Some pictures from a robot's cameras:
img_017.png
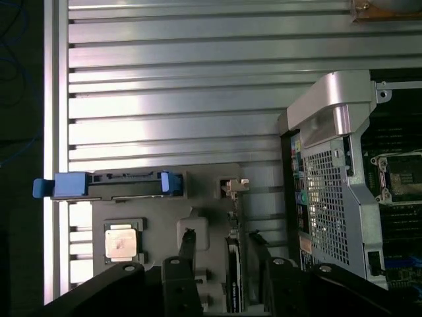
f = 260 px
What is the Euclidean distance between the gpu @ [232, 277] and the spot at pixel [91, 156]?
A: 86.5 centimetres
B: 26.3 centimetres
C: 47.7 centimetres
B
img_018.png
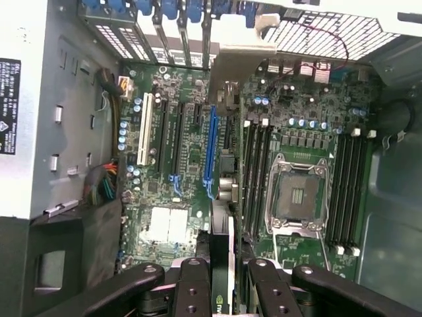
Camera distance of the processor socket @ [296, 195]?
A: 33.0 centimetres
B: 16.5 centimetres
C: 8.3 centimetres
A
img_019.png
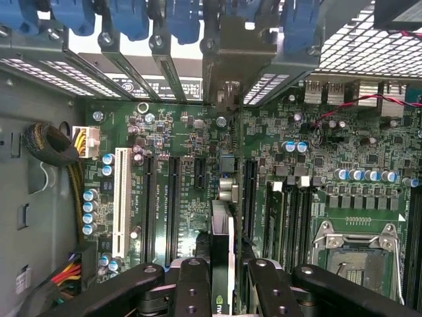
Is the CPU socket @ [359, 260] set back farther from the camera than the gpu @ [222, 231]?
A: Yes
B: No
A
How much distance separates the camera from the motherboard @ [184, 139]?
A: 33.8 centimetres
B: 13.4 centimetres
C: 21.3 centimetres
C
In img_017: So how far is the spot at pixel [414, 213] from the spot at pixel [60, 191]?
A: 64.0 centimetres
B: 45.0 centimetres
B
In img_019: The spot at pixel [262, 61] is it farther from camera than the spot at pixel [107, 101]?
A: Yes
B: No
B
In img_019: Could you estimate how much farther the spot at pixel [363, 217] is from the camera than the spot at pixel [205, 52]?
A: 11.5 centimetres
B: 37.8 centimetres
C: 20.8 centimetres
A
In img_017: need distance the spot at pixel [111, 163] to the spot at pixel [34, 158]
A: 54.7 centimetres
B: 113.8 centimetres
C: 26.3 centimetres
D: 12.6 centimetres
B
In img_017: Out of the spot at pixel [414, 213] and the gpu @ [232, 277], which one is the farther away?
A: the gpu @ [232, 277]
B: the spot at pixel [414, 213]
B
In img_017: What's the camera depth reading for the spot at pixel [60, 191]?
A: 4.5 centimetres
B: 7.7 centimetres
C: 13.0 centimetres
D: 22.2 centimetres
D
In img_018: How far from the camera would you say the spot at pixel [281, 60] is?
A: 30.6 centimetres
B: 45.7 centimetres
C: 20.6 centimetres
A
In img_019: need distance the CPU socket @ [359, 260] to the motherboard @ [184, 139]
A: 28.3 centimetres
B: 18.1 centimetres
B
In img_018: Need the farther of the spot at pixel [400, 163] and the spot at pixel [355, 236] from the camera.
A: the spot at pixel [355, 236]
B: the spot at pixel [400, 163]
A
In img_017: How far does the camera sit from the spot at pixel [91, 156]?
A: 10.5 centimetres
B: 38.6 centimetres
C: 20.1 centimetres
B
